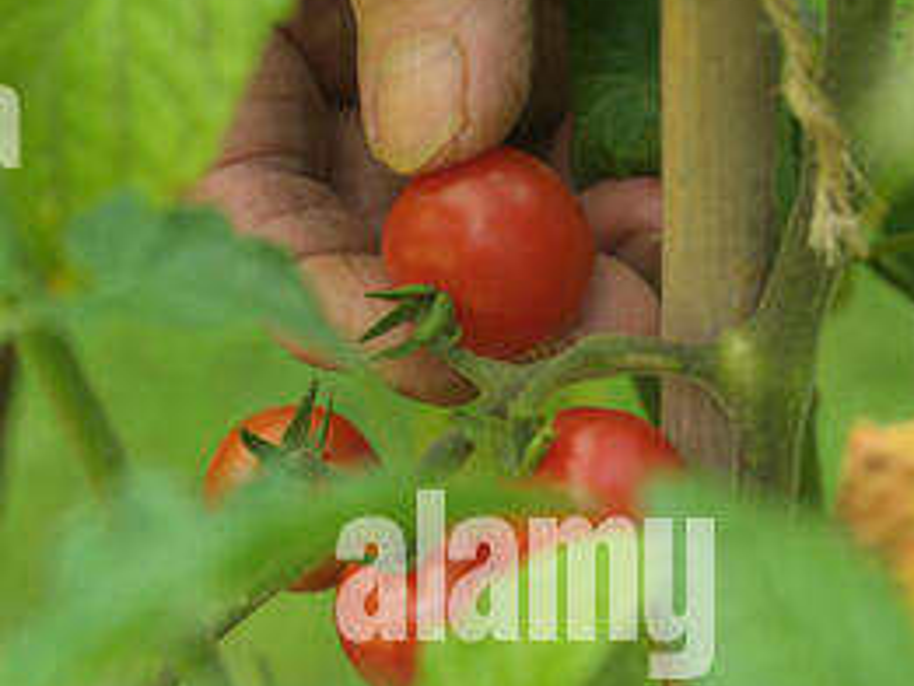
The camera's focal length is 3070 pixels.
Depth to the cluster of cherry tomatoes at x=502, y=316, please. [cm] Digits only. 39.9
I'm curious how wide the cluster of cherry tomatoes at x=502, y=316 is. [cm] Digits only. 5.4
For a two-finger grasp, how wide is the ripe tomato at x=495, y=250? [cm] Digits only. 2.7
Using depth, how far is the cluster of cherry tomatoes at x=502, y=316 from the ripe tomato at x=495, y=250? [cm] Digits only. 1.3
